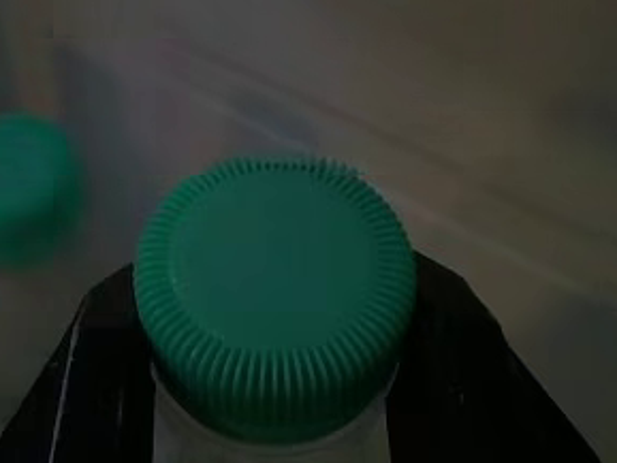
[INFO] true distance the spot at pixel [43, 438] to the spot at pixel [252, 99]: 194 millimetres
[INFO] range to the ribbed green cap at [274, 293]: 86 millimetres
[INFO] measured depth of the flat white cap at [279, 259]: flat white cap not found
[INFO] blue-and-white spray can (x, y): no blue-and-white spray can in view
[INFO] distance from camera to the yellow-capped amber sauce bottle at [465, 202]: yellow-capped amber sauce bottle not found
